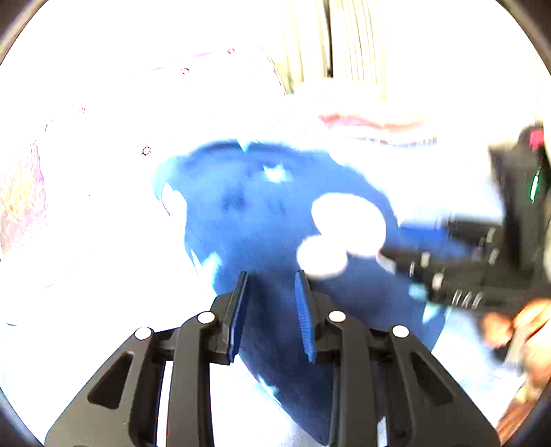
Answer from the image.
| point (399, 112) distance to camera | 35 centimeters. |
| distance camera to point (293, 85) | 132 centimeters. |
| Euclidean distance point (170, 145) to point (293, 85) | 102 centimeters. |
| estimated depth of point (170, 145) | 86 centimeters. |
